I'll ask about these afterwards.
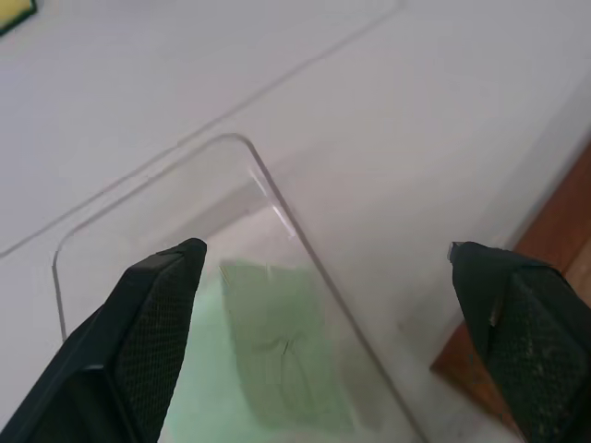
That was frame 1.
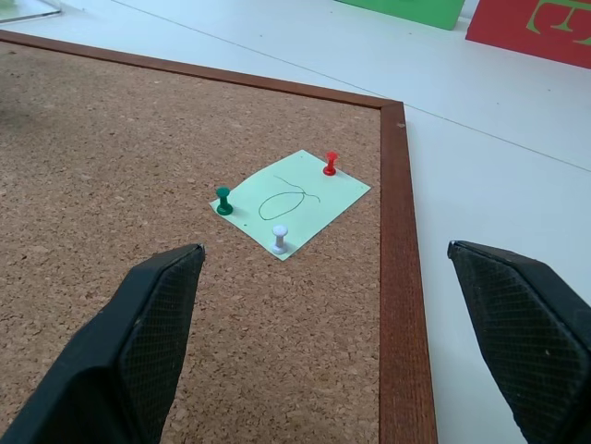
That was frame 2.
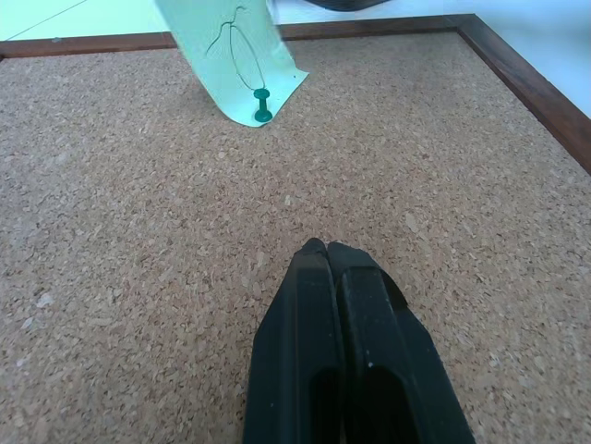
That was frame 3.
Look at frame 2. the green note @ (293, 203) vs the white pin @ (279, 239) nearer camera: The white pin
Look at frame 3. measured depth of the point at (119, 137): 0.152 m
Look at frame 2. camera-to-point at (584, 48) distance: 0.447 m
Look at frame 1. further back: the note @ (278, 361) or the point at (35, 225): The point at (35, 225)
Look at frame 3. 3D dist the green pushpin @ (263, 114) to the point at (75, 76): 0.108 m
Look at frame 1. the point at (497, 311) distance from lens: 0.076 m
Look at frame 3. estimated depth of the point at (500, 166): 0.136 m
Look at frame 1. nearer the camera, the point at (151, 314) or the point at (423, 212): The point at (151, 314)
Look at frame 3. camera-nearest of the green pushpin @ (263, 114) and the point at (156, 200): The point at (156, 200)
